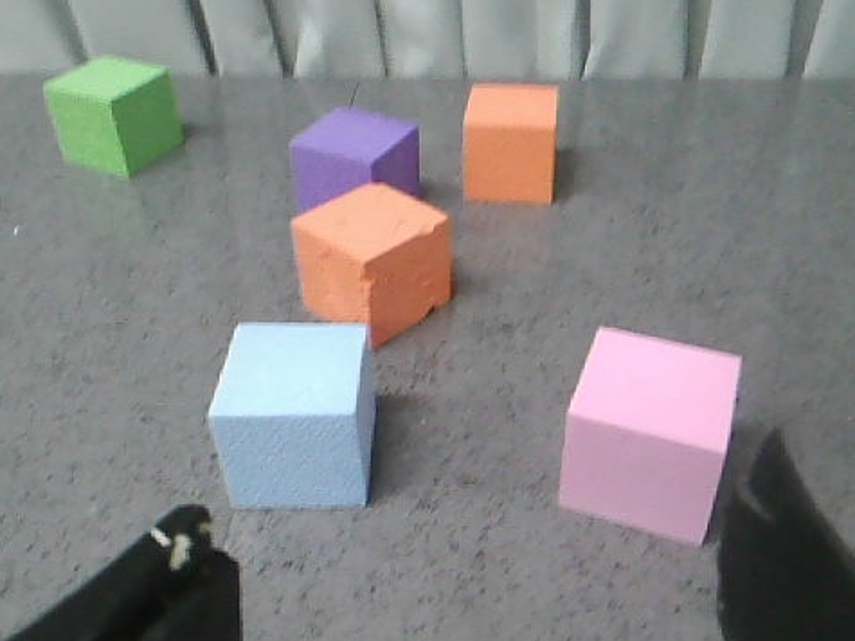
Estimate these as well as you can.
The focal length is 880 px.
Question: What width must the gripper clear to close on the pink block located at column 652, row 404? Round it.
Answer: 6 centimetres

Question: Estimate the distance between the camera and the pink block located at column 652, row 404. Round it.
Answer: 36 centimetres

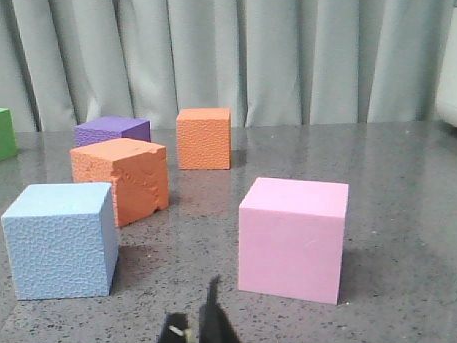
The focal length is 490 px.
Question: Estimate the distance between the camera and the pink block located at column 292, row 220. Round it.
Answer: 29 centimetres

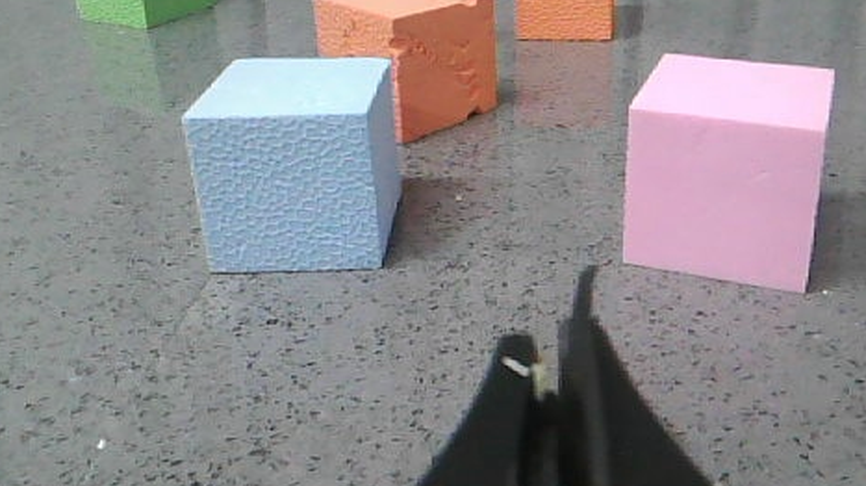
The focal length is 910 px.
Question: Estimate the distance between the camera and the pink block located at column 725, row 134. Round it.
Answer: 29 centimetres

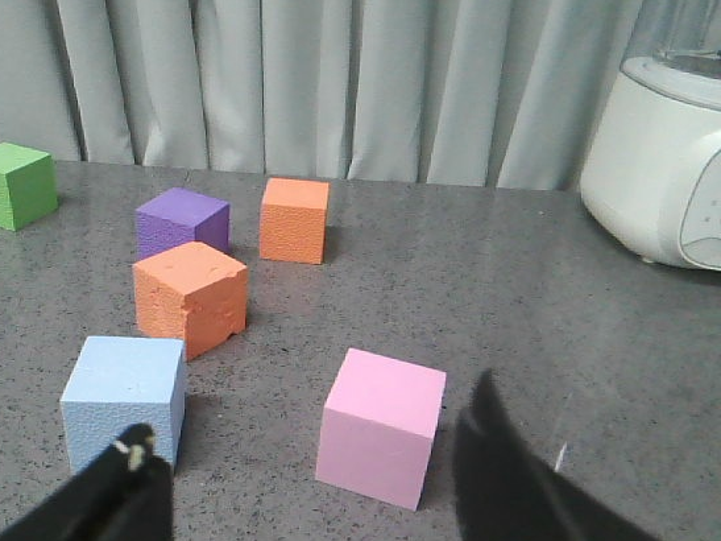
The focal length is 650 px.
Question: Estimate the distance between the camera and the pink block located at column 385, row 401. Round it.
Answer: 37 centimetres

